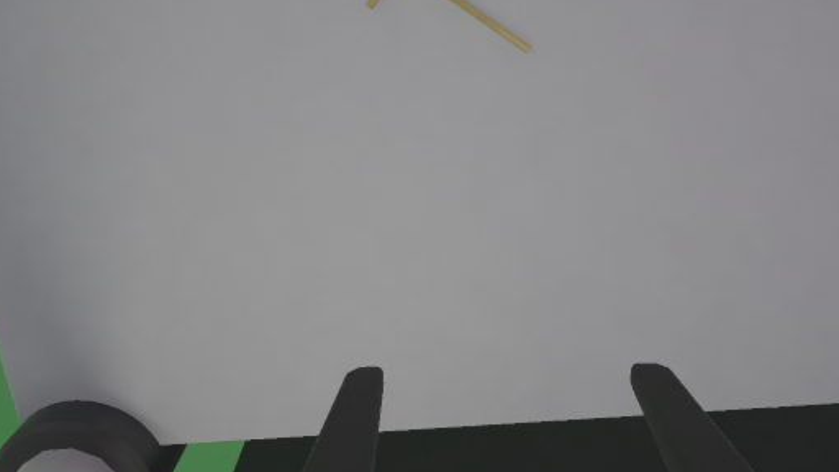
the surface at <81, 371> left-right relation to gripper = left
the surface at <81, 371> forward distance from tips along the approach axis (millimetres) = 211
